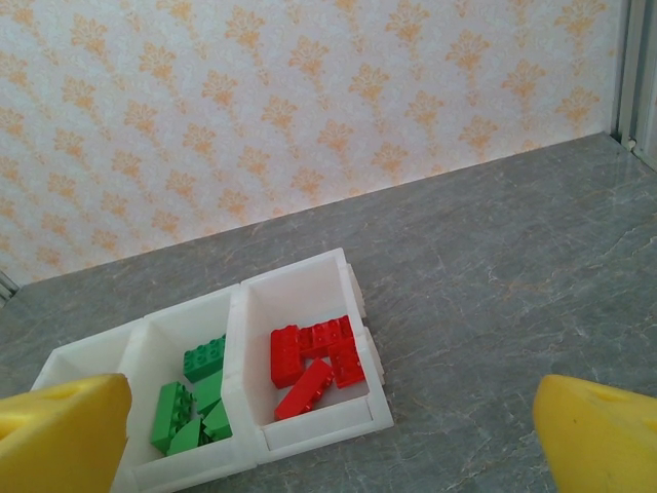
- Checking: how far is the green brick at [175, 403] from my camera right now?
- Maybe 40.4 centimeters.
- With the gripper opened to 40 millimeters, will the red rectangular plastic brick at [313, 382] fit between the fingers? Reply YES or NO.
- YES.
